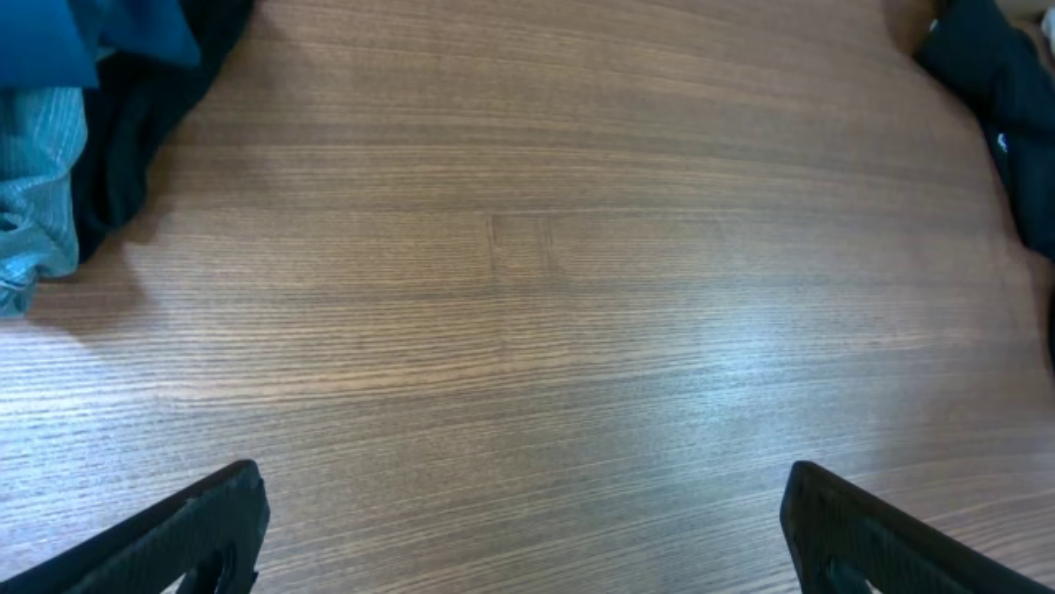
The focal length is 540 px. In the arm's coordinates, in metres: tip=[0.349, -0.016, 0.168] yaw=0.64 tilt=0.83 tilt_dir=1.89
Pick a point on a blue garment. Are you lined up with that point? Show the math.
Blue garment: at (42, 113)
Where the gripper would land if lowered vertically: (403, 478)
Gap right in the image ≈ -0.152 m
Gap up in the image ≈ 0.132 m
Image right, in the arm's axes = (cos(yaw), sin(yaw)) = (cos(0.64), sin(0.64)) = (0.802, 0.597)
Image up, in the arm's axes = (-sin(yaw), cos(yaw)) = (-0.597, 0.802)
Move = gap right × image right + gap up × image up = -0.152 × (0.802, 0.597) + 0.132 × (-0.597, 0.802) = (-0.201, 0.015) m
Target = tip + move = (0.349, -0.016) + (-0.201, 0.015) = (0.148, -0.001) m
Distance to move = √((-0.201)² + 0.015²) = 0.202 m
Lined up (within 0.02 m)? 0.202 ≥ 0.02, so no
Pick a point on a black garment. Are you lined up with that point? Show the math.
Black garment: at (149, 93)
Where the gripper would land if lowered vertically: (403, 478)
Gap right in the image ≈ -0.131 m
Gap up in the image ≈ 0.166 m
Image right, in the arm's axes = (cos(yaw), sin(yaw)) = (cos(0.64), sin(0.64)) = (0.802, 0.597)
Image up, in the arm's axes = (-sin(yaw), cos(yaw)) = (-0.597, 0.802)
Move = gap right × image right + gap up × image up = -0.131 × (0.802, 0.597) + 0.166 × (-0.597, 0.802) = (-0.204, 0.055) m
Target = tip + move = (0.349, -0.016) + (-0.204, 0.055) = (0.145, 0.039) m
Distance to move = √((-0.204)² + 0.055²) = 0.211 m
Lined up (within 0.02 m)? 0.211 ≥ 0.02, so no
